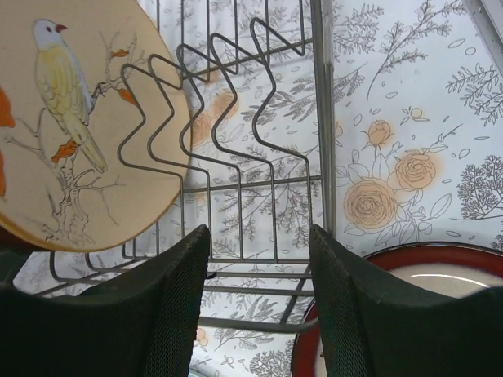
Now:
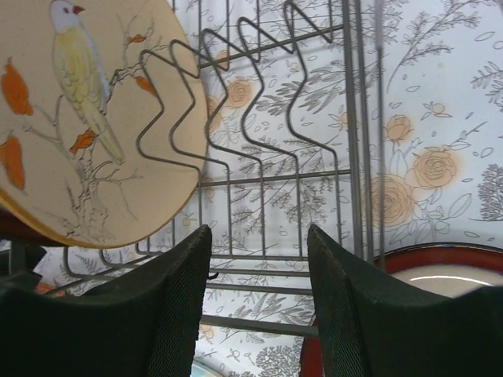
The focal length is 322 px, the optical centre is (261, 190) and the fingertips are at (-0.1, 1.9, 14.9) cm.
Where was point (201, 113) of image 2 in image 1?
[181, 122]
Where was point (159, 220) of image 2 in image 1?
[140, 225]
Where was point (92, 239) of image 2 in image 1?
[72, 243]
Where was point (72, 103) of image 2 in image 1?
[54, 115]
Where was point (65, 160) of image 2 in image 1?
[47, 169]
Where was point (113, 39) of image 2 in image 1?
[95, 55]
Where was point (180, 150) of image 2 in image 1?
[162, 158]
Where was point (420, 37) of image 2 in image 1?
[397, 45]
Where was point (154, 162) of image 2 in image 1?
[136, 170]
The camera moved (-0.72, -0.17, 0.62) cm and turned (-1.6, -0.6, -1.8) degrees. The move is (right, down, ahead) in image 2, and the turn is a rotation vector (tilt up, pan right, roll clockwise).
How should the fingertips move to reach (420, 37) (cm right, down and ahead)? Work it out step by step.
In image 1: (397, 45)
Lens distortion: small, but the shift is too small to rely on once the turn is undone
Estimated depth ≈ 23.7 cm
Right of the camera ≈ 11.9 cm
Down from the camera ≈ -11.5 cm
From the fingertips = (right, down, depth) - fingertips = (11.9, -11.5, 23.7) - (-0.1, 1.9, 14.9) = (12.0, -13.4, 8.8) cm
Between the fingers? no
